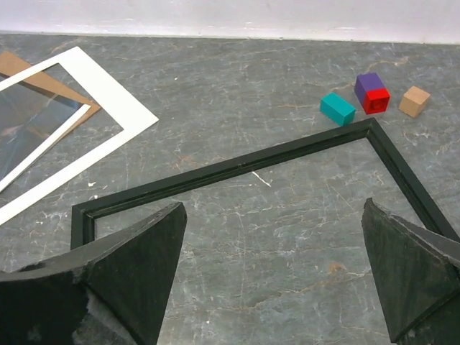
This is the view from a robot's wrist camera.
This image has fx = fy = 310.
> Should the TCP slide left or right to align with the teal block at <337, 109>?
right
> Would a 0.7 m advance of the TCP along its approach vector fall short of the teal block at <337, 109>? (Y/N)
N
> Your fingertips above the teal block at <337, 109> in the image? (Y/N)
N
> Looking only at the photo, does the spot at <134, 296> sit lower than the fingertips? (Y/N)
Y
